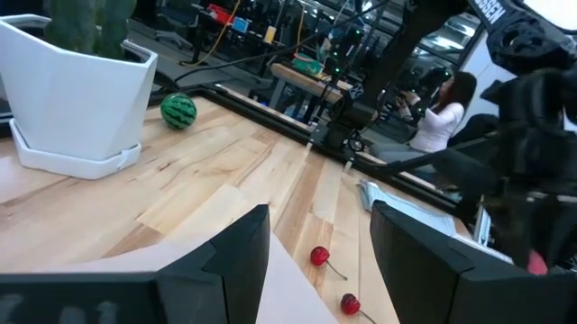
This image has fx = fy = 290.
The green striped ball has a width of 57 mm.
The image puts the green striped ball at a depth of 507 mm.
